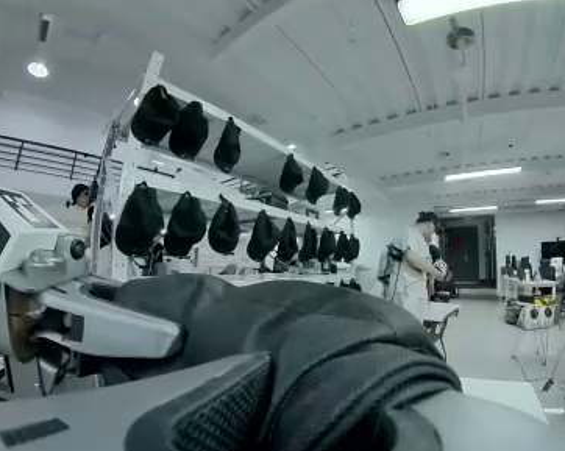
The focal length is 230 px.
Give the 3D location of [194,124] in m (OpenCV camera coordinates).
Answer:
(-0.358, -0.412, 0.896)

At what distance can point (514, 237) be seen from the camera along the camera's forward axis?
380.1cm

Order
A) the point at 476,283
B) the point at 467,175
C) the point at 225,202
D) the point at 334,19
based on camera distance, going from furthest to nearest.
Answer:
the point at 476,283
the point at 467,175
the point at 334,19
the point at 225,202

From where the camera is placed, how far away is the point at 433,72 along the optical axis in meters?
1.780

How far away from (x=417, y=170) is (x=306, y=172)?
334.0 cm

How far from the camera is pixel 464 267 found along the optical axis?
4.458 metres

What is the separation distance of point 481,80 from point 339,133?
181.9 cm

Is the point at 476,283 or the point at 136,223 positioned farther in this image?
the point at 476,283

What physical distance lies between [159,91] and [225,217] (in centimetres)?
58.1

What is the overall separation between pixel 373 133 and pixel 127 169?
9.159 feet

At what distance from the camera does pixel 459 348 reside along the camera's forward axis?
2221mm

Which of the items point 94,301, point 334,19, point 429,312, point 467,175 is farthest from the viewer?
point 467,175

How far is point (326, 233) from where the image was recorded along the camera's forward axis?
1.751 metres

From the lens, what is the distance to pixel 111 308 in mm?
126

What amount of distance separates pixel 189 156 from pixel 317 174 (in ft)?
3.125

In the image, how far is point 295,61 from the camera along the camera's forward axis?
1917mm

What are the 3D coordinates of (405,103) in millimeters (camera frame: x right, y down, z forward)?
(1362, -1394, 2318)

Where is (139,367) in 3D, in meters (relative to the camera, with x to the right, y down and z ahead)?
(-0.096, 0.093, 0.129)

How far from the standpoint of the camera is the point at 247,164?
5.568 ft

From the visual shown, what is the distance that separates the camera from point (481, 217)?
4.295 meters

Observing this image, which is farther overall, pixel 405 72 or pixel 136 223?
pixel 405 72

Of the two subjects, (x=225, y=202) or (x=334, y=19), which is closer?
(x=225, y=202)

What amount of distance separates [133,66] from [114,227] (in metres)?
2.060
